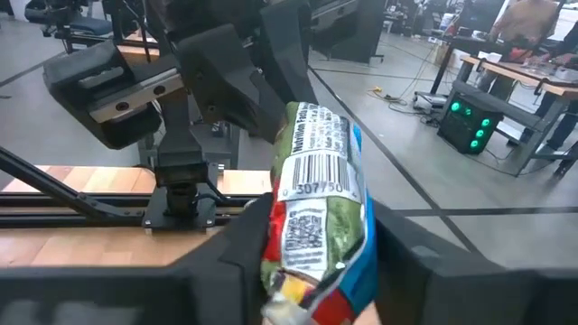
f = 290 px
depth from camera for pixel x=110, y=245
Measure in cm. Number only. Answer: 48.9
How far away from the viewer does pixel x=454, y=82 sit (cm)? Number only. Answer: 338.7
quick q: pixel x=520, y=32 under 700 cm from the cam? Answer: Yes.
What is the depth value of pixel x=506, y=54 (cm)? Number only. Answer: 308.2
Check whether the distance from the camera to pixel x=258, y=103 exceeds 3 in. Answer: Yes.
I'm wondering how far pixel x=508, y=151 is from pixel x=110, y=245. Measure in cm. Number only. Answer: 365.2
